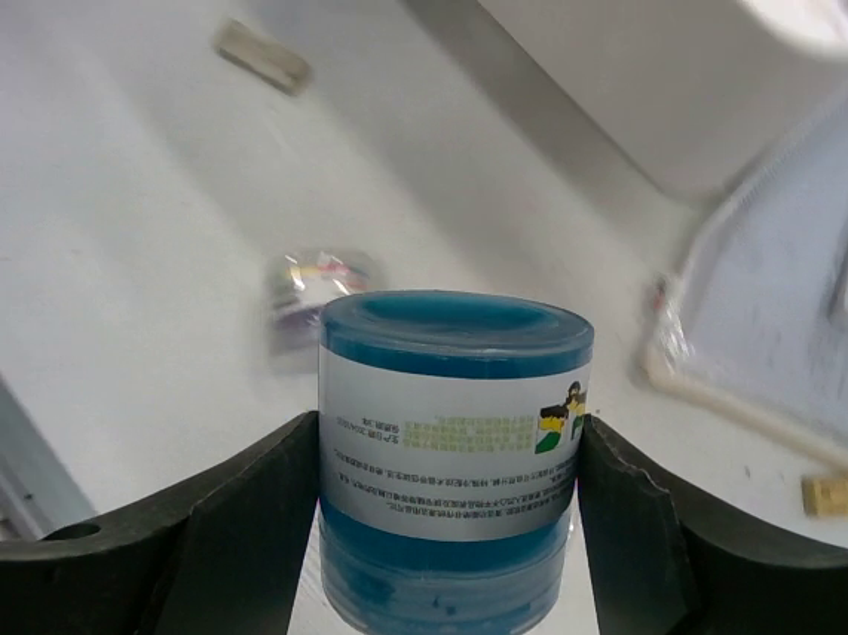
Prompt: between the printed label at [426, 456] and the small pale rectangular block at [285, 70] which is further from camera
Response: small pale rectangular block

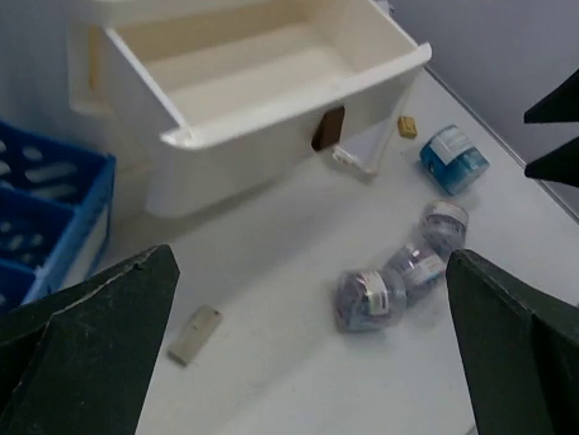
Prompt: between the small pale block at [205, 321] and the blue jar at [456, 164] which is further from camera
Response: blue jar

